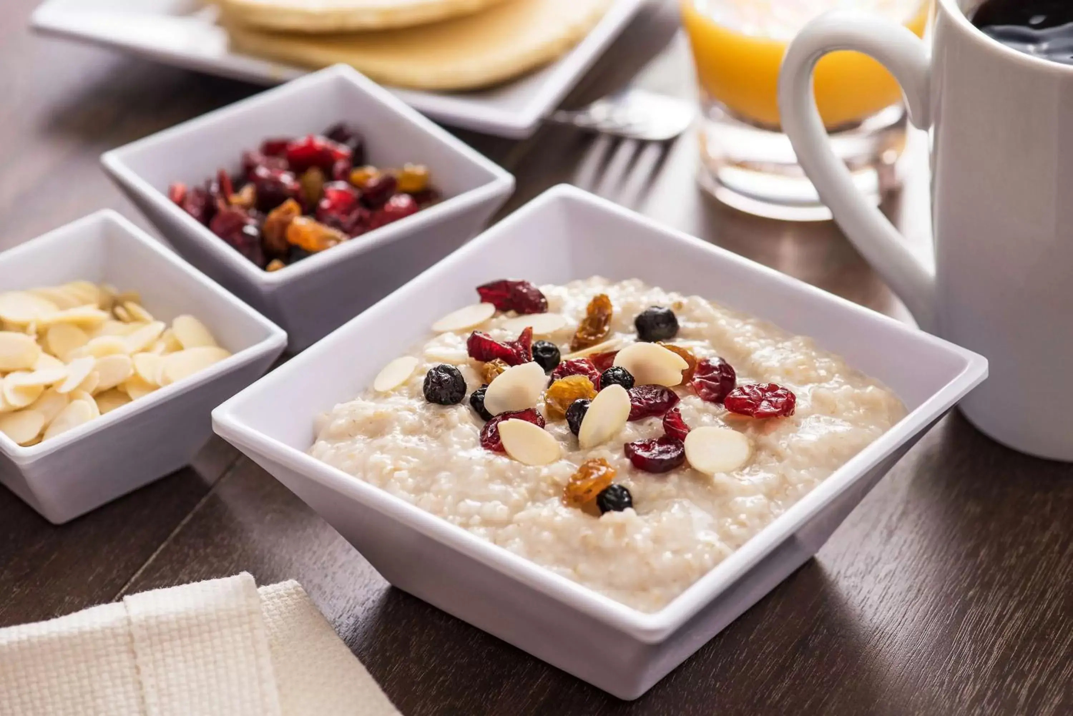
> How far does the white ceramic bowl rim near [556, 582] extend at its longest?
About 164 mm.
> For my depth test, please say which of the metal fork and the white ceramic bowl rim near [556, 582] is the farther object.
The metal fork.
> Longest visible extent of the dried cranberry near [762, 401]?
About 16 mm.
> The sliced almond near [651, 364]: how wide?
About 10 mm.
